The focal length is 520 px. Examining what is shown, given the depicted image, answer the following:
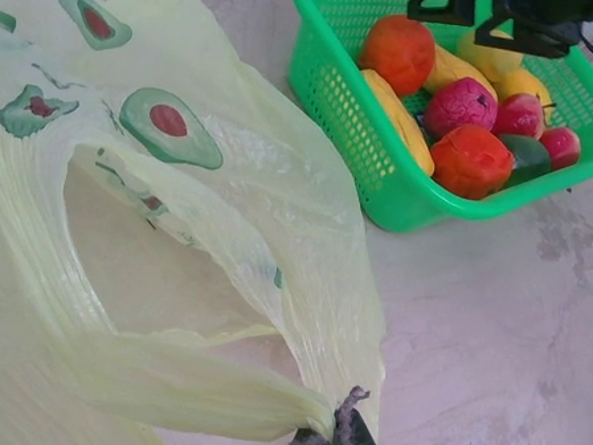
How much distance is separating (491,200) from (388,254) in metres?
0.100

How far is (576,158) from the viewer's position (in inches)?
21.44

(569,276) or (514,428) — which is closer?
(514,428)

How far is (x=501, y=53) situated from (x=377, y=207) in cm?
26.6

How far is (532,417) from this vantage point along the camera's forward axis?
1.358ft

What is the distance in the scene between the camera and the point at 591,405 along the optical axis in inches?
17.69

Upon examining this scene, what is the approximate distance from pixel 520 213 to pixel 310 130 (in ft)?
0.969

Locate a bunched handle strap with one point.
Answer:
(209,397)

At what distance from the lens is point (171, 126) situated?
0.347 metres

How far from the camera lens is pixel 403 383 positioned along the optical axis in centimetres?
37.8

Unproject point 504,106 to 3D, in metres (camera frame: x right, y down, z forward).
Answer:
(0.219, -0.121, 0.537)

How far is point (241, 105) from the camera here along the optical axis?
381 mm

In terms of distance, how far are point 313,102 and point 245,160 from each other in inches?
5.14

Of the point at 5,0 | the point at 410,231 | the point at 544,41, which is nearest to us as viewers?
the point at 5,0

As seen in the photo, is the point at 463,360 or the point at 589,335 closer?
the point at 463,360

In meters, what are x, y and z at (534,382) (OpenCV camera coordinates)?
(0.210, 0.140, 0.435)

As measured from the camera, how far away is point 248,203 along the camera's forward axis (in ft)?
1.107

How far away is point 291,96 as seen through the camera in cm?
48.4
